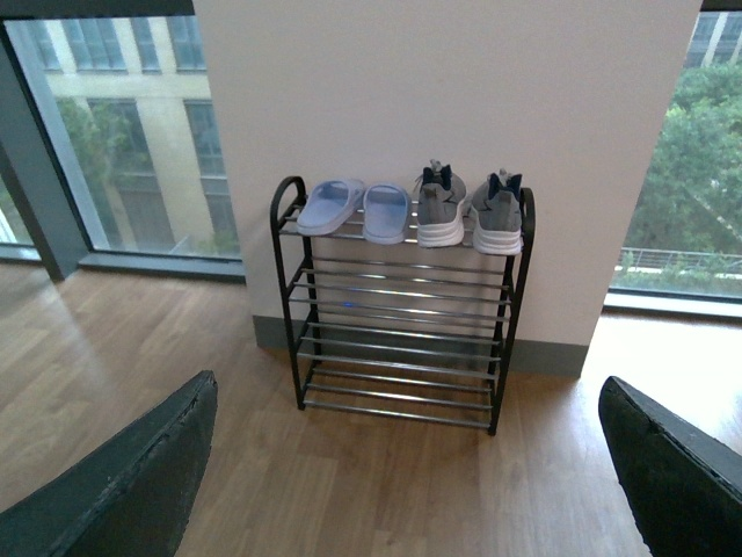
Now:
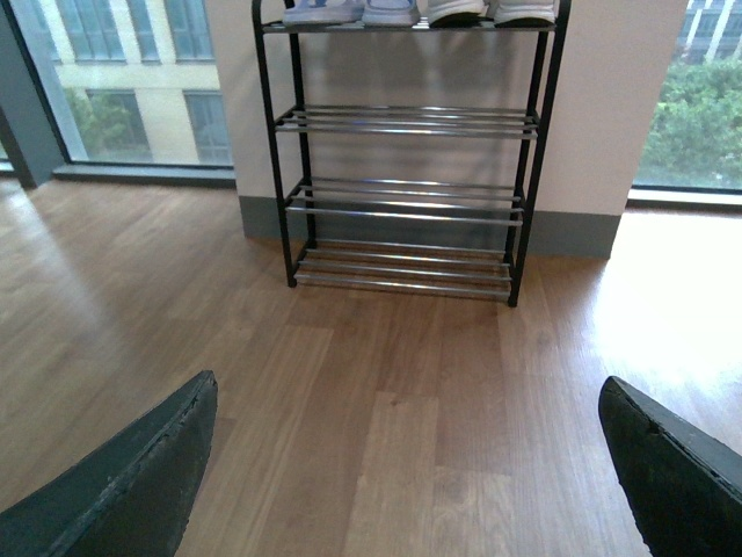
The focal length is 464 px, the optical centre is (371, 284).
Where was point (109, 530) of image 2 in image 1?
on the gripper
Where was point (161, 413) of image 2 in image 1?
on the gripper
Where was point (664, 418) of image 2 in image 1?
on the gripper
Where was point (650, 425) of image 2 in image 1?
on the gripper
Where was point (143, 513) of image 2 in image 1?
on the gripper
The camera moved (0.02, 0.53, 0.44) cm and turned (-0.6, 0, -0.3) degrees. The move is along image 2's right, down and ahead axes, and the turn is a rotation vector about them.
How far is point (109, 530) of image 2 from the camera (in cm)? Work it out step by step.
Same point in image 1: it moves with the camera, so can't triangulate
Estimated depth: about 6.4 cm
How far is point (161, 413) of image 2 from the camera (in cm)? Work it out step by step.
Same point in image 1: it moves with the camera, so can't triangulate
Estimated depth: about 8.1 cm
